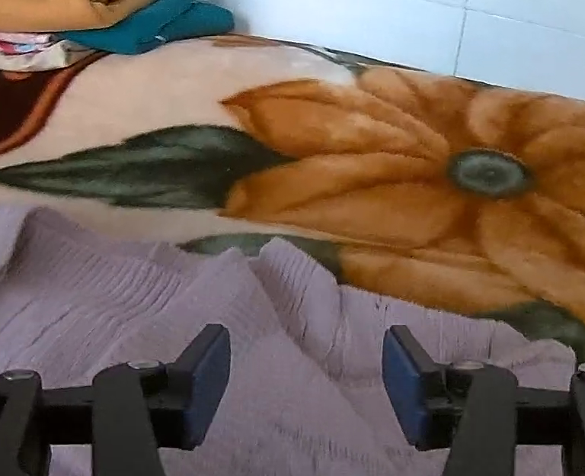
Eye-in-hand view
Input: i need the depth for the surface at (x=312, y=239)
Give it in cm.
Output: 38.3 cm
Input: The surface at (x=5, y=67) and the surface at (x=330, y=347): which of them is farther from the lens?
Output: The surface at (x=5, y=67)
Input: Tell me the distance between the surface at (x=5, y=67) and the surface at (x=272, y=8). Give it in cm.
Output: 38.6 cm
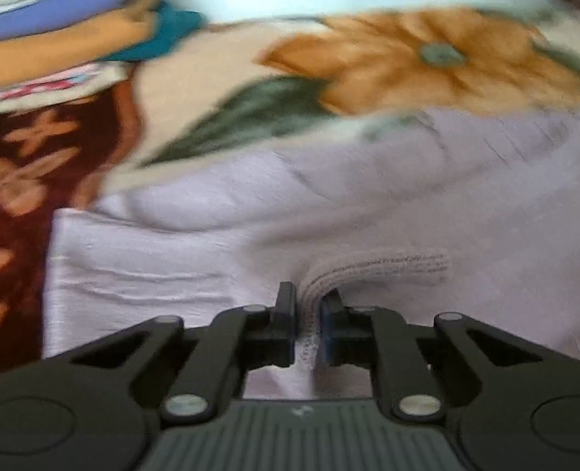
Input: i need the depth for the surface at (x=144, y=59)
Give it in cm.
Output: 51.6 cm
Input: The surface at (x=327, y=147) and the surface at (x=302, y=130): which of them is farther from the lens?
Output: The surface at (x=302, y=130)
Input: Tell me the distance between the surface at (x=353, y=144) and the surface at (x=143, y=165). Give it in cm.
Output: 18.9 cm
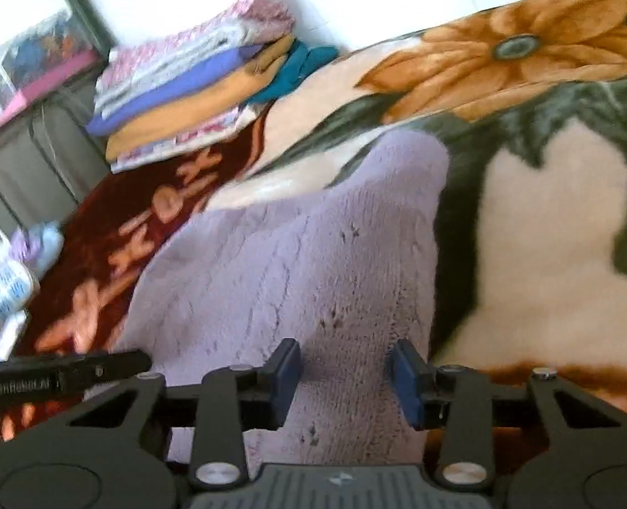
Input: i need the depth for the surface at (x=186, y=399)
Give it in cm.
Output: 8.9 cm
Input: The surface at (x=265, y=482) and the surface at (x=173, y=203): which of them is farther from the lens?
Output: The surface at (x=173, y=203)
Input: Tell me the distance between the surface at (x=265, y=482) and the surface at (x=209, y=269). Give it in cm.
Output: 24.3 cm
